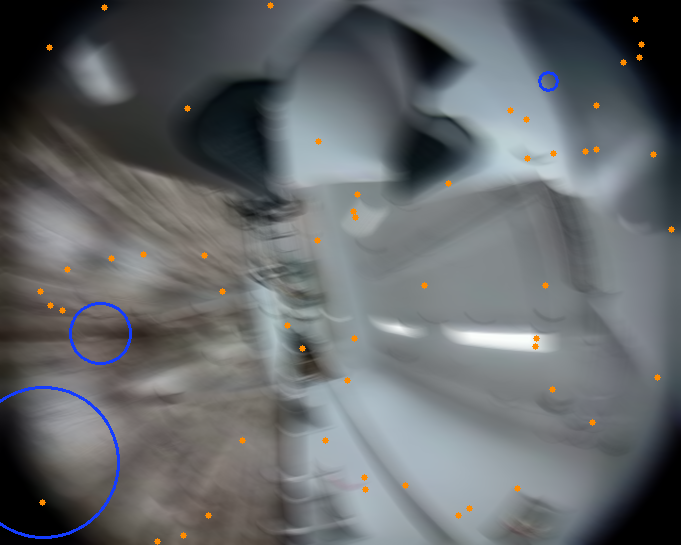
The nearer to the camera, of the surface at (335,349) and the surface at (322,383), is the surface at (322,383).
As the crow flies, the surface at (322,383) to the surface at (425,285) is three hundred seventy centimetres.
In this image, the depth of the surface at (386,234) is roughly three hundred eighty-eight centimetres.
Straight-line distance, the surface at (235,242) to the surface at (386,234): three hundred thirty-five centimetres.
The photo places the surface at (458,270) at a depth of two hundred nineteen centimetres.
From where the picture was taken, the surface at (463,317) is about two hundred sixteen centimetres away.
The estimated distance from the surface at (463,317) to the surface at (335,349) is five hundred centimetres.
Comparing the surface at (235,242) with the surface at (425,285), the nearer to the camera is the surface at (235,242).
